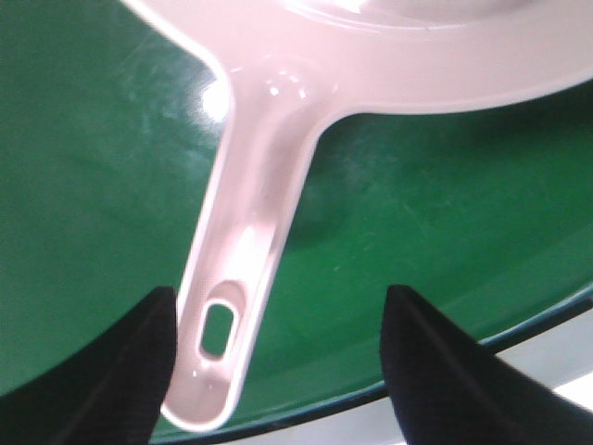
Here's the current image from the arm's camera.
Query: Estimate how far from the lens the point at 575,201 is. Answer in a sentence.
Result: Relative to the camera, the point at 575,201 sits at a depth of 20.3 centimeters.
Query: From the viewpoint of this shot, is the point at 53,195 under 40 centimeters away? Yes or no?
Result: Yes.
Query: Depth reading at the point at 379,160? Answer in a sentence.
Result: From the look of it, the point at 379,160 is 21.5 centimeters from the camera.
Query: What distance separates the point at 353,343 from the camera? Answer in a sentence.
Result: The z-distance from the camera to the point at 353,343 is 26.6 centimeters.
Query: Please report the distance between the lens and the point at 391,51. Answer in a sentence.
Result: The point at 391,51 sits 18.7 centimeters from the camera.
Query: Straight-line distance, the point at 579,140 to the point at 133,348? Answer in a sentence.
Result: A string stretched from the point at 579,140 to the point at 133,348 would measure 19.1 centimeters.
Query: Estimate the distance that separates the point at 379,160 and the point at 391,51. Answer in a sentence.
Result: Taking depth into account, the point at 379,160 and the point at 391,51 are 5.0 centimeters apart.
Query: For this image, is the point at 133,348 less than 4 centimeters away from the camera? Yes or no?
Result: No.
